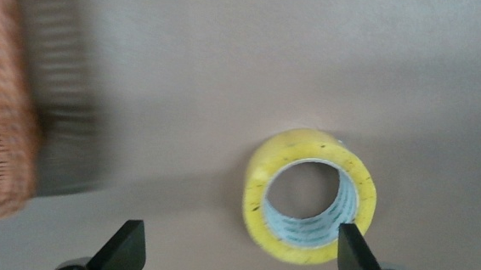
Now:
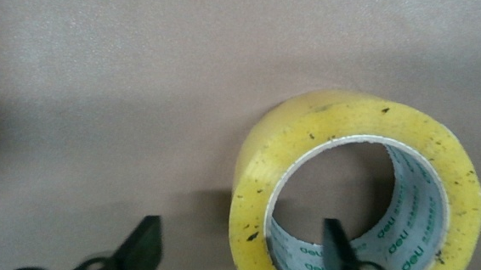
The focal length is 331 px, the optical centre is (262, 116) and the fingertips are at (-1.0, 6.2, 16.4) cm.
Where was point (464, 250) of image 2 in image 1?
[366, 218]
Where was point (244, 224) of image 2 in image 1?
[251, 202]
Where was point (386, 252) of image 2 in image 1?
[330, 222]
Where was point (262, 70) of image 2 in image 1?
[262, 117]
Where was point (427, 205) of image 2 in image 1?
[350, 195]
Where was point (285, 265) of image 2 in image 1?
[273, 224]
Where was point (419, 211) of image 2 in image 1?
[348, 199]
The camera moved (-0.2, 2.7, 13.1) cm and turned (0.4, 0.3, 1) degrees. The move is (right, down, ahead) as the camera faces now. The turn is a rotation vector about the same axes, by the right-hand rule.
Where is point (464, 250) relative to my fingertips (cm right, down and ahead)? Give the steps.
Match in image 1: (366, 218)
Lens distortion: small
With the camera's turn undone = (366, 218) rotated by (-0.4, -0.3, -1) degrees = (366, 219)
Shift in x = 366 - 464 = -98 px
Pixels from centre = 366 - 262 = 104 px
Depth = (focal length * move right - pixels from centre * move ahead) / shift = (331 * (-0.2) - 104 * 13.1) / (-98) = (-66.2 - 1362.4) / (-98) = -1428.6 / (-98) = 14.6 cm
Right of the camera = (x - centre x) * depth / focal length = (464 - 262) * 14.6 / 331 = 8.9 cm
Down from the camera = (y - centre y) * depth / focal length = (250 - 116) * 14.6 / 331 = 5.9 cm
Offset = (right, down, depth) - fingertips = (8.9, 5.9, 14.6) - (-1.0, 6.2, 16.4) = (9.9, -0.3, -1.8) cm
Between the fingers? no
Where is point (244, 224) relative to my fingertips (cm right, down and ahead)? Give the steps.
Match in image 1: (251, 202)
Lens distortion: small, but the point shifts too little to triangulate reliably
Depth by eye: about 13.2 cm
Right of the camera = (x - centre x) * depth / focal length = (244 - 262) * 13.2 / 331 = -0.7 cm
Down from the camera = (y - centre y) * depth / focal length = (224 - 116) * 13.2 / 331 = 4.3 cm
Offset = (right, down, depth) - fingertips = (-0.7, 4.3, 13.2) - (-1.0, 6.2, 16.4) = (0.3, -1.9, -3.2) cm
Between the fingers? no
